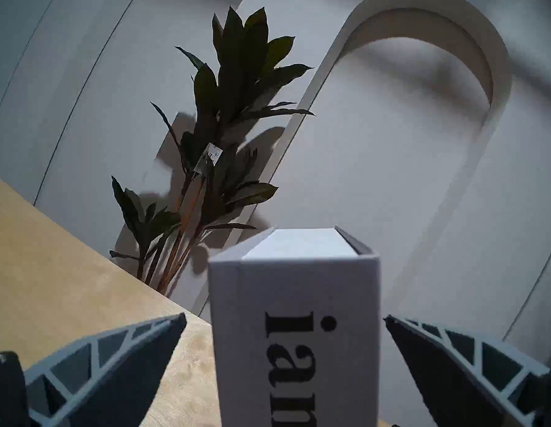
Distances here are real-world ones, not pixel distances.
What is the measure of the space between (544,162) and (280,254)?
1.582m

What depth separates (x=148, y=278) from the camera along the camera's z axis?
4.255ft

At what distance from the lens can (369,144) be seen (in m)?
1.438

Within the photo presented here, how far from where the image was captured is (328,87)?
148.1 cm

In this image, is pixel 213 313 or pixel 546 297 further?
pixel 546 297

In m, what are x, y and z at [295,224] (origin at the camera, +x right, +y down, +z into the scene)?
(0.099, 0.049, 1.499)

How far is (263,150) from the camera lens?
132.6cm

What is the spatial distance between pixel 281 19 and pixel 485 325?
5.364ft

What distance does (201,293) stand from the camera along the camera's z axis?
1.409 meters

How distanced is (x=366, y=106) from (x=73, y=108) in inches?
67.08

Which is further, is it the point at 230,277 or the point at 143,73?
the point at 143,73

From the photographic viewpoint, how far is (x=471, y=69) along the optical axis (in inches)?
53.33

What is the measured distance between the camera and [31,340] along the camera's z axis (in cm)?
27.2

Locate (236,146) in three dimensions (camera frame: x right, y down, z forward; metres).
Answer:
(-0.171, -0.291, 1.309)

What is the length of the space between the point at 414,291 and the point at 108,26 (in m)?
2.181

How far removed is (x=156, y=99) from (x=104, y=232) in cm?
79.9

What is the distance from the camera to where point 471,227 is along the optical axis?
46.20 inches

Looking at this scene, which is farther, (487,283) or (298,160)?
(298,160)

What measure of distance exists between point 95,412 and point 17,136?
7.165 ft

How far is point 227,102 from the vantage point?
1114 mm

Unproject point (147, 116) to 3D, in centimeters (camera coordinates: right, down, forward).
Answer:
(-70.2, -53.8, 164.3)

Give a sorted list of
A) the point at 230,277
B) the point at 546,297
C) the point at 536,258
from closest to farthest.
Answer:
the point at 230,277 → the point at 536,258 → the point at 546,297

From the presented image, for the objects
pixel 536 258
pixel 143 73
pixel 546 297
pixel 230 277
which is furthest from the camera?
pixel 143 73
